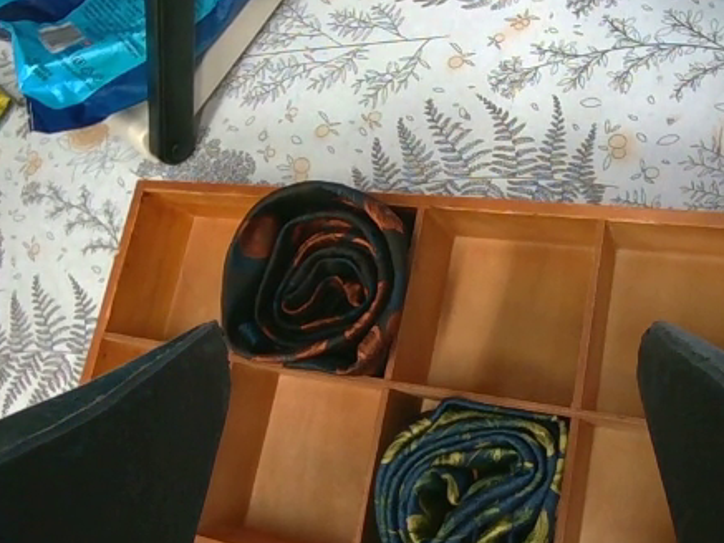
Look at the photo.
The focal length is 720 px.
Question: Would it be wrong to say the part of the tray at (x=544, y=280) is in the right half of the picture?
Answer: no

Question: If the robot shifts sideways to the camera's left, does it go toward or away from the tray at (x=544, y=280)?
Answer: away from

